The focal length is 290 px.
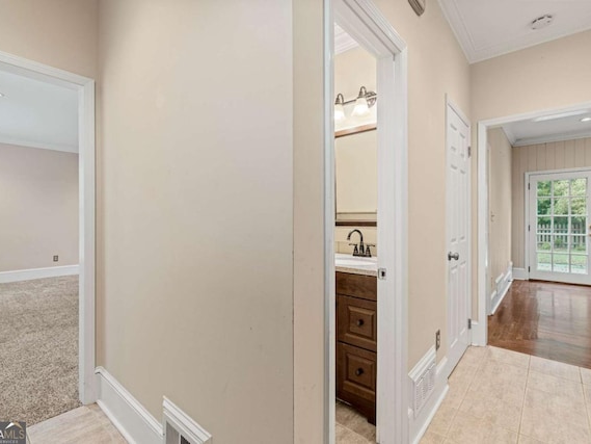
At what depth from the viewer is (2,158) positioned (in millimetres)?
5318

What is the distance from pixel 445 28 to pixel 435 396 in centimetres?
258

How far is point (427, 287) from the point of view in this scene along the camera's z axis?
5.88ft

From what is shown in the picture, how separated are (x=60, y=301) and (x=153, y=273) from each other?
395cm

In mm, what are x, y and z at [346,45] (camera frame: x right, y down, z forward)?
(408, -1417, 2359)

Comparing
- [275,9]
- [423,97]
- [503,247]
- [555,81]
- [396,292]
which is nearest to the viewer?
[275,9]

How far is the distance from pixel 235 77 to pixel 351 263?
53.0 inches

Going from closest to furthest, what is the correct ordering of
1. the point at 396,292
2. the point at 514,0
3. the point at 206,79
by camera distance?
the point at 206,79
the point at 396,292
the point at 514,0

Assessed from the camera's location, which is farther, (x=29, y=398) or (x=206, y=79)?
(x=29, y=398)

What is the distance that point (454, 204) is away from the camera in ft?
7.77

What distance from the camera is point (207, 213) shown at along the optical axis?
111 cm

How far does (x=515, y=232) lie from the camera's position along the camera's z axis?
600cm

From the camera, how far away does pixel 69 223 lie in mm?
6192

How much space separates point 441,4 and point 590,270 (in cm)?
577

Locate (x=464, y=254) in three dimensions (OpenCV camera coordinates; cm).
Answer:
(156, 30, 273)

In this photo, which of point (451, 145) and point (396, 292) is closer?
point (396, 292)

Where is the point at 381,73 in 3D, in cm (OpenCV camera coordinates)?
(45, -77, 153)

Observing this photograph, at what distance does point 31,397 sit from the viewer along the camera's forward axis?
1874 millimetres

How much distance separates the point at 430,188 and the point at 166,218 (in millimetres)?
1536

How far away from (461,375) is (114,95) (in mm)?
3110

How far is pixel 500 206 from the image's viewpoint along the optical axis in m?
4.67

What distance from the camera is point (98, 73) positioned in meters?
1.86

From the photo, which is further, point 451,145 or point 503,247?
point 503,247
